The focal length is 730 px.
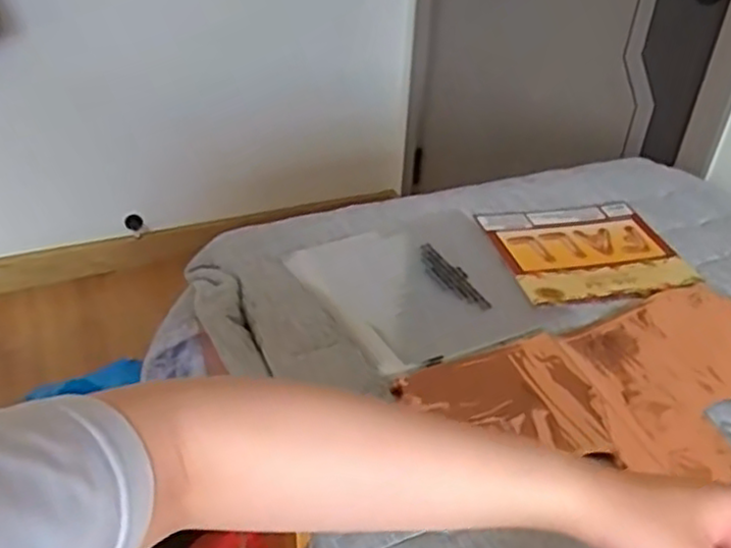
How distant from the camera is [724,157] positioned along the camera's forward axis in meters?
1.061

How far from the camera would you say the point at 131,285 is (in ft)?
5.884

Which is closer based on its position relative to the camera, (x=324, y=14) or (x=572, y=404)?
(x=572, y=404)

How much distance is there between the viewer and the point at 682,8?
1093 millimetres

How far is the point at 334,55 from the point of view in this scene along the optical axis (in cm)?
197.3

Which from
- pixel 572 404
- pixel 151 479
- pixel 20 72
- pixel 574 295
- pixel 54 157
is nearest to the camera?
pixel 151 479

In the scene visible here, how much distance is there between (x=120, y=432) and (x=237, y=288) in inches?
13.01

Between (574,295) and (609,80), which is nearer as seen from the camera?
(574,295)

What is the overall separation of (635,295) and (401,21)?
149.5 centimetres

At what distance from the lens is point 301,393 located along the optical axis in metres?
0.393

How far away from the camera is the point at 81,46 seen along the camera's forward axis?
1589 mm

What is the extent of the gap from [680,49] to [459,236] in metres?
0.610

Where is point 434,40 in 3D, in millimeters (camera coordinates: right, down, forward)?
(207, -663, 2157)

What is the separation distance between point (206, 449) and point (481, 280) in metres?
0.389

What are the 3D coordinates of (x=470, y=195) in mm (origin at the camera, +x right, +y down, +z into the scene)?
(121, -87, 827)

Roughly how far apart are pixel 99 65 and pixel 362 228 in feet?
3.652

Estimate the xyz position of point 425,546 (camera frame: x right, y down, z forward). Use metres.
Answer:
(0.040, 0.180, 0.462)

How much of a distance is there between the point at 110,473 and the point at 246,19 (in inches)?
63.45

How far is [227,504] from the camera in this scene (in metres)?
0.385

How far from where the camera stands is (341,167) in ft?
6.832

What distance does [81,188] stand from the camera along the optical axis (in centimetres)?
184.0

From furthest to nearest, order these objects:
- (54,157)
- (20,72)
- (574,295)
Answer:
(54,157) > (20,72) > (574,295)

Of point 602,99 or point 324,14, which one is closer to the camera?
point 324,14
